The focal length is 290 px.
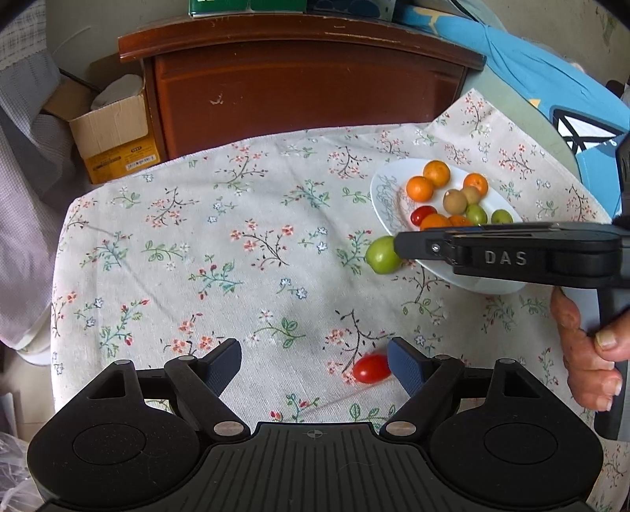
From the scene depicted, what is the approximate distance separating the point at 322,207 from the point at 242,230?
0.08m

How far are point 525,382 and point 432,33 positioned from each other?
0.59 meters

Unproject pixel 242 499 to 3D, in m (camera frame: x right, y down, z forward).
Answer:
(-0.012, 0.038, 0.038)

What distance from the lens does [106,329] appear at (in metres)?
0.18

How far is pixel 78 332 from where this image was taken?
0.560 ft

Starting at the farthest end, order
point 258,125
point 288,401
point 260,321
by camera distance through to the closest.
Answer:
point 258,125
point 260,321
point 288,401

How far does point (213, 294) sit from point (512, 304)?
0.879 feet

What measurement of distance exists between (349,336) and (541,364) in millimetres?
185

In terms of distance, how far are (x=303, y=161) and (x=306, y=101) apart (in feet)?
0.27

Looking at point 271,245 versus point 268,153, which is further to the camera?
point 268,153

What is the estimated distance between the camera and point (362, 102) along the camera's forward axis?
1.124ft

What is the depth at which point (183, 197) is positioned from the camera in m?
0.27

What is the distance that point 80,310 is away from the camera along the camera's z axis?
182 mm

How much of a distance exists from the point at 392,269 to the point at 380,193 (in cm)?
9.3

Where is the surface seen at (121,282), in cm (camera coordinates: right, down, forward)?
(-16.1, 0.9, 20.5)

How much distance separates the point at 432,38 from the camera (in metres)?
0.27

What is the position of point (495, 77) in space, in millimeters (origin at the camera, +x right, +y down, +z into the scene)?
(280, -303, 319)

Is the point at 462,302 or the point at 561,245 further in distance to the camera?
the point at 462,302

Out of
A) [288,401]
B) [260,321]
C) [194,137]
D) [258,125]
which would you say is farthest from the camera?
[258,125]

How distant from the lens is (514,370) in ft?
0.25

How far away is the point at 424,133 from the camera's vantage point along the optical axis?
388mm

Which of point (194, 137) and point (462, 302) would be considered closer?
point (462, 302)

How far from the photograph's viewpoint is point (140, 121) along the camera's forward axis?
33.3 cm
